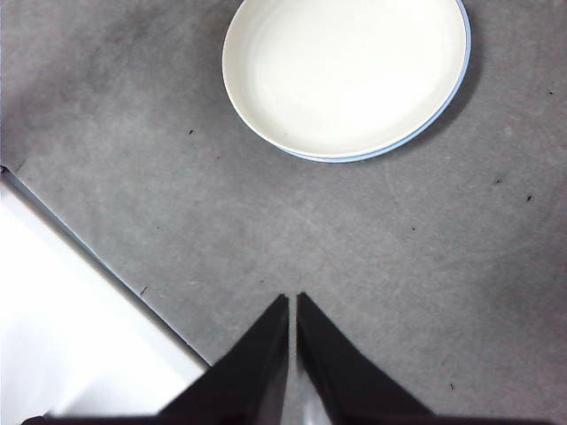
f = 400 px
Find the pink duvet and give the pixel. I can't spot any pink duvet.
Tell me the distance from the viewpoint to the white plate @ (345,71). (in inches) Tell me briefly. The camera depth at the white plate @ (345,71) is 14 inches.
